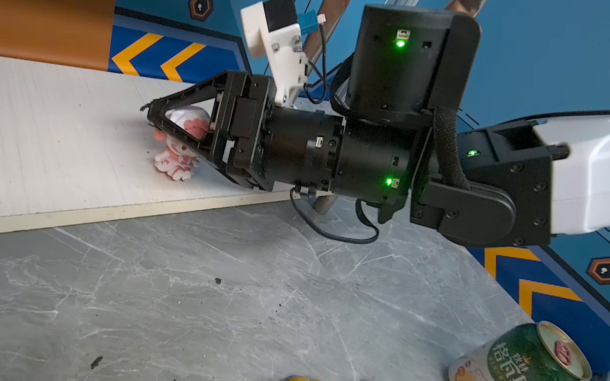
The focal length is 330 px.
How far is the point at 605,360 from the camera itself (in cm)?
63.2

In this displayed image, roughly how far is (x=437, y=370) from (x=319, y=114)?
329mm

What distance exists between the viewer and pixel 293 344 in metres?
0.328

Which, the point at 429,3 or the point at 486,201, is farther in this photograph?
the point at 429,3

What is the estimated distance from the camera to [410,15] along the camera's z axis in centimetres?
20.7

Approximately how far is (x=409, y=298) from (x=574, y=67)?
18.66 inches

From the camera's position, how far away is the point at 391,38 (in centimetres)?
21.1

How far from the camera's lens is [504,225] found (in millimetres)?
222

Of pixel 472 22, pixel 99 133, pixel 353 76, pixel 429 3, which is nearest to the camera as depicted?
pixel 472 22

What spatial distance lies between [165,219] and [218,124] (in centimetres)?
16.4

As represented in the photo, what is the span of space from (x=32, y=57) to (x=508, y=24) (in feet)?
2.675

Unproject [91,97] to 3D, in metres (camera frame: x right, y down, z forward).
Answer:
(-0.224, -0.091, 0.324)

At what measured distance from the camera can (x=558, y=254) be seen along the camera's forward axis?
669 millimetres

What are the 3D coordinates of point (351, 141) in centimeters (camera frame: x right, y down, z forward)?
(3.1, -3.2, 25.2)

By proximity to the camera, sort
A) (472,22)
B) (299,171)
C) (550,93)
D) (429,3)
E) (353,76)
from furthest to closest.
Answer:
(429,3) > (550,93) > (299,171) > (353,76) > (472,22)

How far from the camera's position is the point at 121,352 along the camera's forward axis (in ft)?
0.775

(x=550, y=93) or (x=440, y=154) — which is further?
(x=550, y=93)

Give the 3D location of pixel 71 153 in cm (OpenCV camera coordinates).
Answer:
(-20.2, -3.0, 26.2)

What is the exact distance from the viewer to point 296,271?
0.401m

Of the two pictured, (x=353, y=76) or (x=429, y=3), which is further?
(x=429, y=3)

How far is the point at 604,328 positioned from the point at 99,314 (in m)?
0.780

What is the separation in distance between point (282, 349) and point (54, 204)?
0.772ft

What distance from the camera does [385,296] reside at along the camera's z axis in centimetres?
45.8
